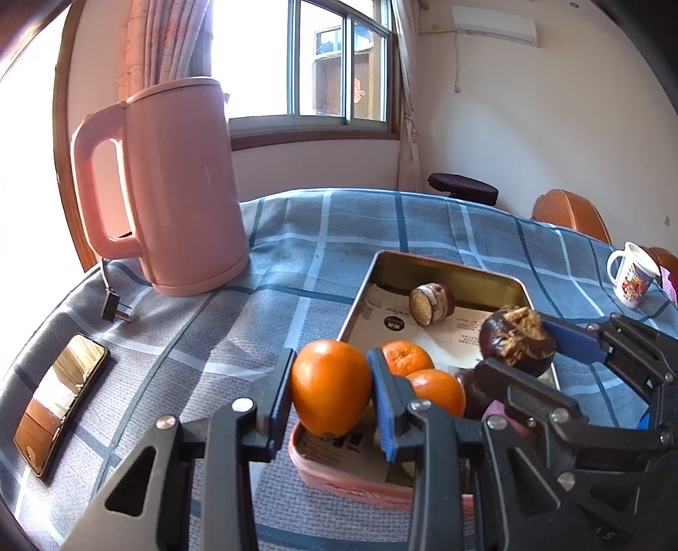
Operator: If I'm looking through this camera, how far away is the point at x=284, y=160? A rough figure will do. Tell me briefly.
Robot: About 1174 mm.
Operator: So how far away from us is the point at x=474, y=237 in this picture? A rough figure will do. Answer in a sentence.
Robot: The camera is 321 mm from the point at x=474, y=237.
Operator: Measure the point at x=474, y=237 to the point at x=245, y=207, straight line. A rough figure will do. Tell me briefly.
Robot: Best guess: 348 mm.
